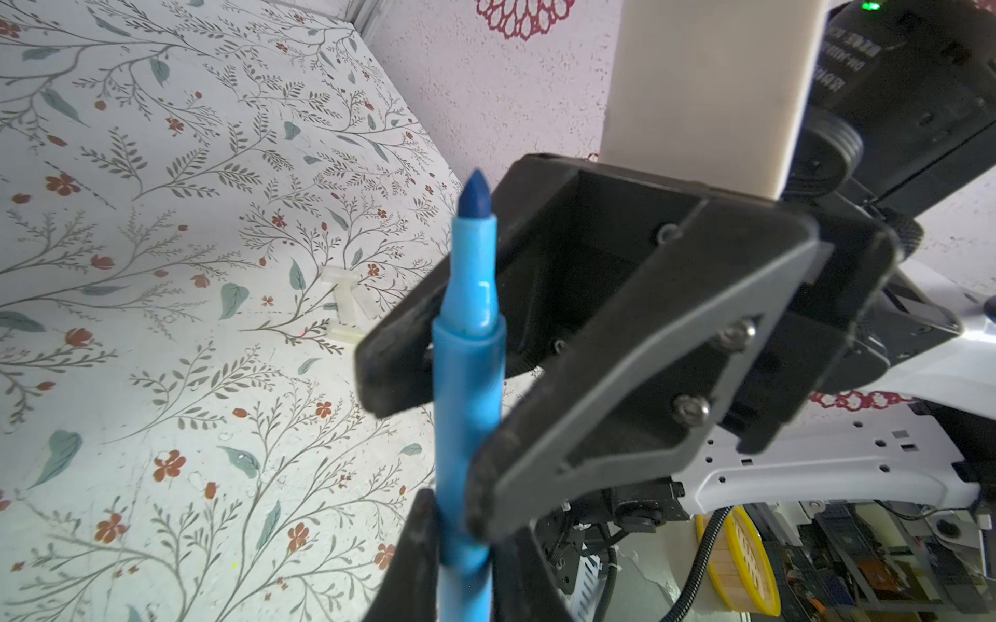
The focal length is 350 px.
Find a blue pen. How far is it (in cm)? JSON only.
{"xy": [468, 377], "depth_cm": 6.8}
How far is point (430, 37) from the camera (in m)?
0.622
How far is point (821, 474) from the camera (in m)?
0.302
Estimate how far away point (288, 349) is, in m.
0.292
